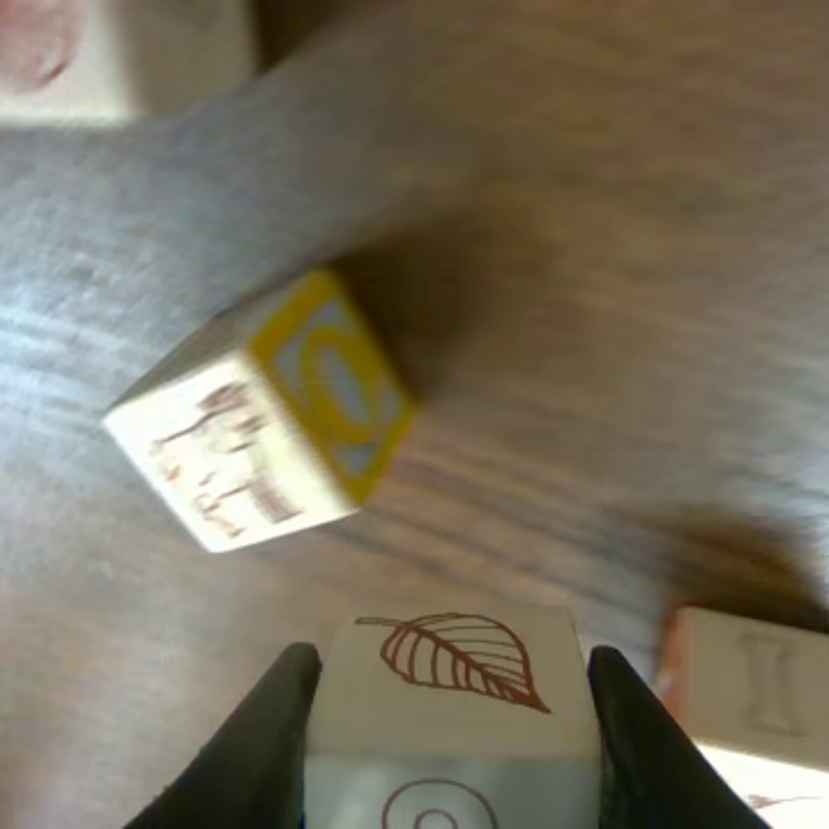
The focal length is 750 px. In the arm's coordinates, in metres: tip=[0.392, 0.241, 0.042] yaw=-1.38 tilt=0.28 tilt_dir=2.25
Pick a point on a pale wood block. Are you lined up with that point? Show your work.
Pale wood block: pixel (452, 726)
Where the gripper would land: (515, 469)
Offset right in the image ≈ 0.005 m (measured in the arm's xy plane; from this camera angle, the point appears left of the landing spot)
Offset up in the image ≈ 0.013 m (measured in the arm's xy plane; from this camera angle, the point appears below the landing spot)
Image right, in the arm's axes = (cos(yaw), sin(yaw)) = (cos(-1.38), sin(-1.38)) = (0.190, -0.982)
Image up, in the arm's axes = (-sin(yaw), cos(yaw)) = (0.982, 0.190)
Move = offset right * image right + offset up * image up = 0.005 * (0.190, -0.982) + 0.013 * (0.982, 0.190) = (0.014, -0.002) m
Target = tip + move = (0.392, 0.241) + (0.014, -0.002) = (0.406, 0.239) m
Length of the move = sqrt(0.014^2 + (-0.002)^2) = 0.014 m
Lined up (within 0.02 m)? 0.014 < 0.02, so yes
